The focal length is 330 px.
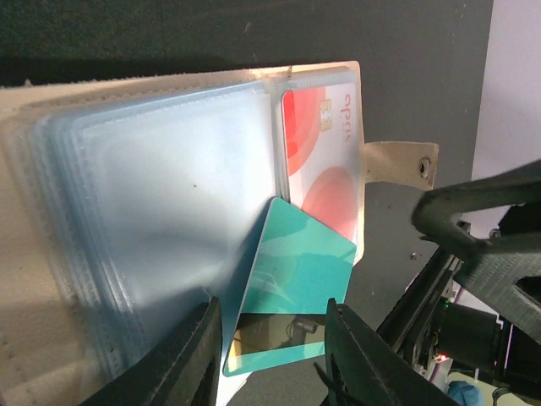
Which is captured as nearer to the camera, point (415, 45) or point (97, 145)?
point (97, 145)

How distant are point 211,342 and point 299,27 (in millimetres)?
107

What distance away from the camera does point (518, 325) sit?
0.355 feet

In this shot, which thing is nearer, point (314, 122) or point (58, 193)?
point (58, 193)

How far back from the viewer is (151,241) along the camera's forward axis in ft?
0.237

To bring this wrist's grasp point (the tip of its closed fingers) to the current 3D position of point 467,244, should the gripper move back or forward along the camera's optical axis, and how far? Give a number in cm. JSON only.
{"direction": "forward", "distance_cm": 3.7}

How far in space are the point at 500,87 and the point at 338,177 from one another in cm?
57.3

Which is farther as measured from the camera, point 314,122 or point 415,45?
point 415,45

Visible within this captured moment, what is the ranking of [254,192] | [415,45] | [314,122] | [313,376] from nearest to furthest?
[254,192], [314,122], [313,376], [415,45]

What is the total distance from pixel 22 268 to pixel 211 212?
0.040 meters

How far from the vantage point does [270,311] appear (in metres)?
0.108

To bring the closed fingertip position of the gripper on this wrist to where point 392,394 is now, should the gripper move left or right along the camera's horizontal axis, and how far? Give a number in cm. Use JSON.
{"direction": "right", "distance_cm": 1.8}

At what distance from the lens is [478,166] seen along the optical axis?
596mm

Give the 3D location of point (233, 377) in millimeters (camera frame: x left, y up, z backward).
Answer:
(13, -58, -110)

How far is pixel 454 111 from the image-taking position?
13.84 inches

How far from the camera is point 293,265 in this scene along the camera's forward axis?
114 mm

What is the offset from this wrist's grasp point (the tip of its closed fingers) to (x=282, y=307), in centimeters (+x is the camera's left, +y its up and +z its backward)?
(-0.3, -0.1, -1.7)

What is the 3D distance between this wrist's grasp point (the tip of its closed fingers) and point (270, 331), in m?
0.015

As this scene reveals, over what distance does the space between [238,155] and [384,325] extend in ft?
0.778

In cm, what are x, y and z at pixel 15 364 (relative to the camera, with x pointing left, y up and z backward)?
(4.7, -2.9, -6.0)

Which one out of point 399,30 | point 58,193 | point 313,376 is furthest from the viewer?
point 399,30

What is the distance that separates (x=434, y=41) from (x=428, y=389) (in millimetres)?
276

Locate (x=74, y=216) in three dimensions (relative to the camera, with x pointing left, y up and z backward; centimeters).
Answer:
(3.7, -0.2, -6.1)

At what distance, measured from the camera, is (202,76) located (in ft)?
0.286

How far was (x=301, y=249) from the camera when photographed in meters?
0.117

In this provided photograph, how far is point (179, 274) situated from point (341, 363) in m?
0.043

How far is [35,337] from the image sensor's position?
0.202ft
